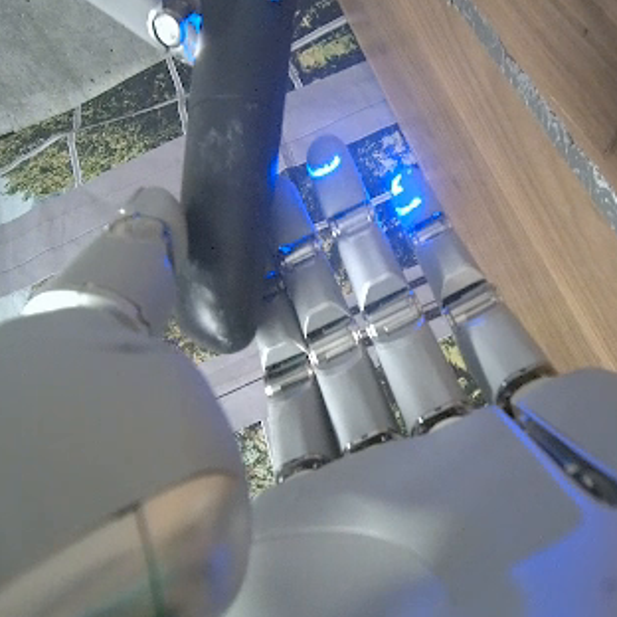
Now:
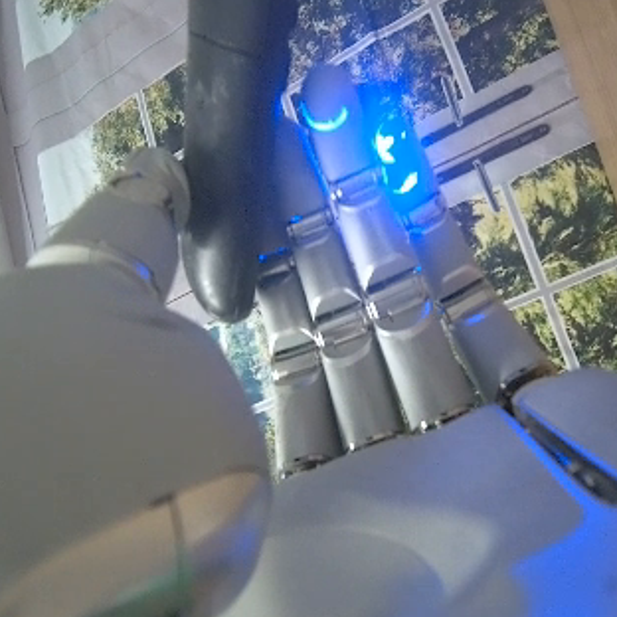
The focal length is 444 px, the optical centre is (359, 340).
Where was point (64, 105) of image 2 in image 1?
[5, 267]
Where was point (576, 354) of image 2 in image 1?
hidden
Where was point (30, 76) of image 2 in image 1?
out of view
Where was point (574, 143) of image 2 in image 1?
hidden
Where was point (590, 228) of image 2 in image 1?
hidden
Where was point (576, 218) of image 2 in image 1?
hidden
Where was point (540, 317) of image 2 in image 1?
hidden
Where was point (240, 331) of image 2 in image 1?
hidden
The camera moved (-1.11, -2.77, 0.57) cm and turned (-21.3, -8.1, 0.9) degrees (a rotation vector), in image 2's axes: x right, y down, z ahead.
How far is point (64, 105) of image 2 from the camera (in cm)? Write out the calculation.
Same point in image 1: (5, 267)
Lens distortion: small, but non-square pixels can throw off triangulation
Depth by eye ≈ 65.3 cm
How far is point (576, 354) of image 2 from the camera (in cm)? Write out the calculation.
Same point in image 1: hidden, so can't triangulate
Depth by eye ≈ 43.9 cm
